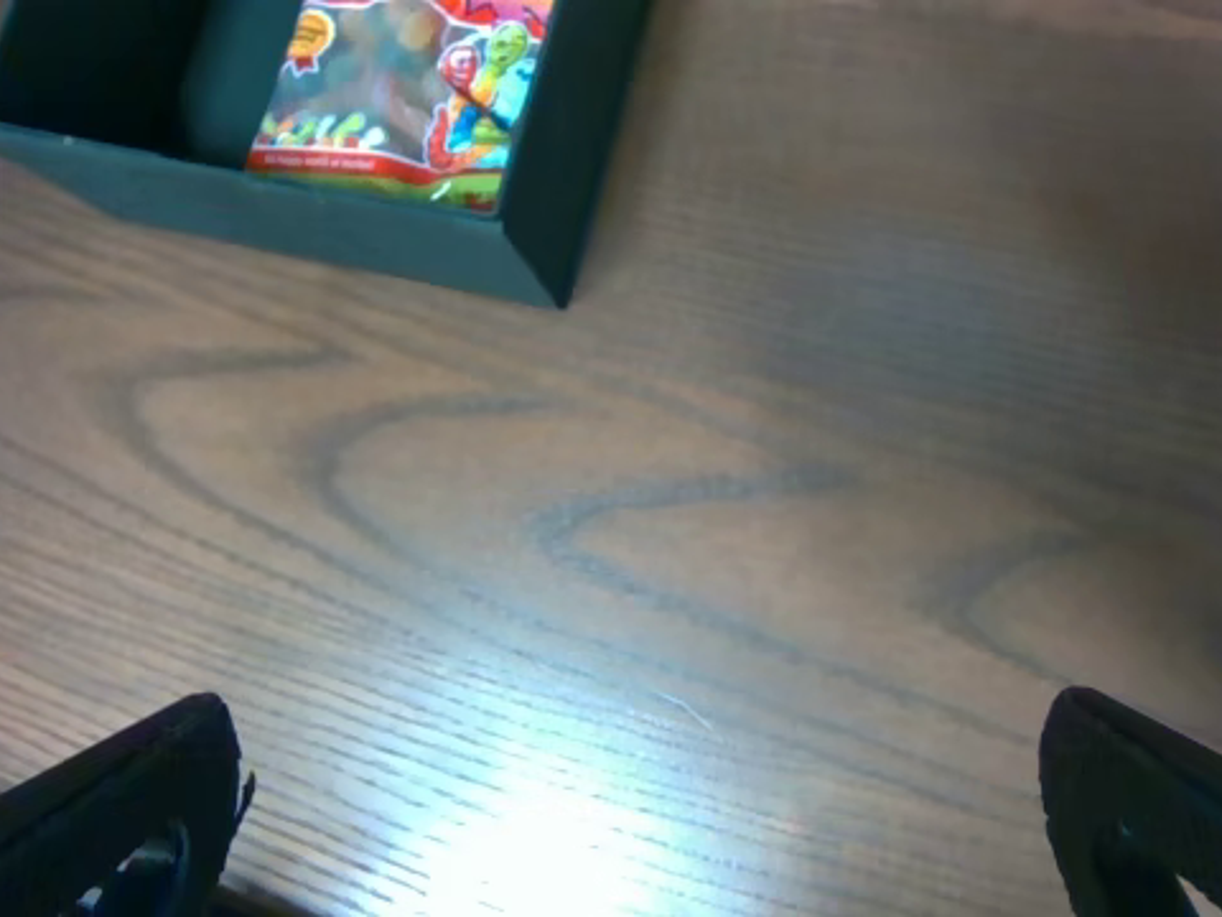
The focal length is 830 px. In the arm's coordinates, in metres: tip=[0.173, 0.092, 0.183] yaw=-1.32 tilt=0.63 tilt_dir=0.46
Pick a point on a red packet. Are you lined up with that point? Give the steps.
Red packet: pixel (406, 85)
Spot straight below the gripper: (713, 660)
Gap right in the picture ≈ -0.113 m
Gap up in the picture ≈ 0.214 m
Picture right, in the arm's axes = (cos(yaw), sin(yaw)) = (cos(-1.32), sin(-1.32)) = (0.248, -0.969)
Picture up, in the arm's axes = (-sin(yaw), cos(yaw)) = (0.969, 0.248)
Move = gap right · picture right + gap up · picture up = -0.113 · (0.248, -0.969) + 0.214 · (0.969, 0.248) = (0.179, 0.163) m
New position = tip + move = (0.173, 0.092) + (0.179, 0.163) = (0.352, 0.255) m
Distance to move = √(0.179² + 0.163²) = 0.242 m
Lined up (within 0.02 m)? 0.242 ≥ 0.02, so no
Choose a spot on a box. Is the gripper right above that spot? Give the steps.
Box: pixel (128, 85)
Spot straight below the gripper: (713, 660)
Gap right in the picture ≈ -0.229 m
Gap up in the picture ≈ 0.222 m
Picture right, in the arm's axes = (cos(yaw), sin(yaw)) = (cos(-1.32), sin(-1.32)) = (0.248, -0.969)
Picture up, in the arm's axes = (-sin(yaw), cos(yaw)) = (0.969, 0.248)
Move = gap right · picture right + gap up · picture up = -0.229 · (0.248, -0.969) + 0.222 · (0.969, 0.248) = (0.158, 0.277) m
New position = tip + move = (0.173, 0.092) + (0.158, 0.277) = (0.331, 0.369) m
Distance to move = √(0.158² + 0.277²) = 0.319 m
Lined up (within 0.02 m)? 0.319 ≥ 0.02, so no
